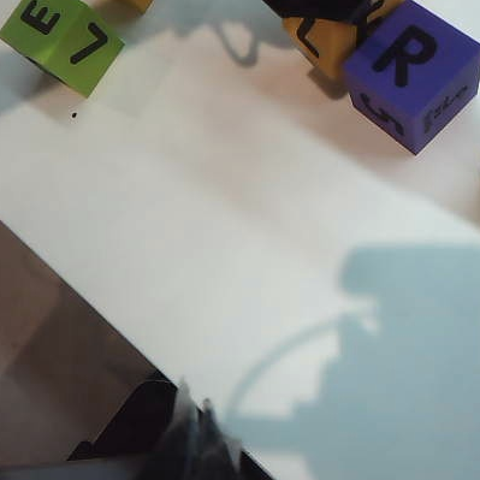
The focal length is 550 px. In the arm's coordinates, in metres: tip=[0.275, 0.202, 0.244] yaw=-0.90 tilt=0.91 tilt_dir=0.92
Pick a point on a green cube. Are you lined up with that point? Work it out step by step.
Green cube: pixel (53, 29)
Where the gripper would land if it went straight down: (356, 403)
Error right in the image ≈ -0.182 m
Error up in the image ≈ 0.230 m
Image right, in the arm's axes = (cos(yaw), sin(yaw)) = (cos(-0.90), sin(-0.90)) = (0.622, -0.783)
Image up, in the arm's axes = (-sin(yaw), cos(yaw)) = (0.783, 0.622)
Move = error right × image right + error up × image up = -0.182 × (0.622, -0.783) + 0.230 × (0.783, 0.622) = (0.067, 0.286) m
New position = tip + move = (0.275, 0.202) + (0.067, 0.286) = (0.342, 0.488) m
Distance to move = √(0.067² + 0.286²) = 0.294 m
Lined up (within 0.02 m)? 0.294 ≥ 0.02, so no
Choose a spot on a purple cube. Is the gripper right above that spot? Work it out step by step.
Purple cube: pixel (414, 72)
Where the gripper would land if it went straight down: (356, 403)
Error right in the image ≈ 0.043 m
Error up in the image ≈ 0.160 m
Image right, in the arm's axes = (cos(yaw), sin(yaw)) = (cos(-0.90), sin(-0.90)) = (0.622, -0.783)
Image up, in the arm's axes = (-sin(yaw), cos(yaw)) = (0.783, 0.622)
Move = error right × image right + error up × image up = 0.043 × (0.622, -0.783) + 0.160 × (0.783, 0.622) = (0.152, 0.066) m
New position = tip + move = (0.275, 0.202) + (0.152, 0.066) = (0.427, 0.268) m
Distance to move = √(0.152² + 0.066²) = 0.166 m
Lined up (within 0.02 m)? 0.166 ≥ 0.02, so no
